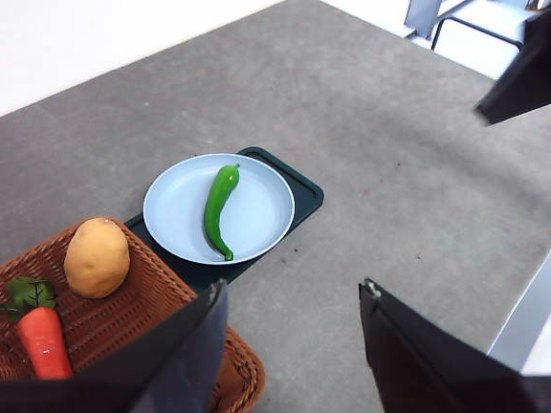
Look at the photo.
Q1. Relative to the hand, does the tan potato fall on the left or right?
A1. left

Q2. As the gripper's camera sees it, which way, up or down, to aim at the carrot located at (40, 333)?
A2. down

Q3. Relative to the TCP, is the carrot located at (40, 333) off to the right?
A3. no

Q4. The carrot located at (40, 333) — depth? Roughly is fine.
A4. 432 mm

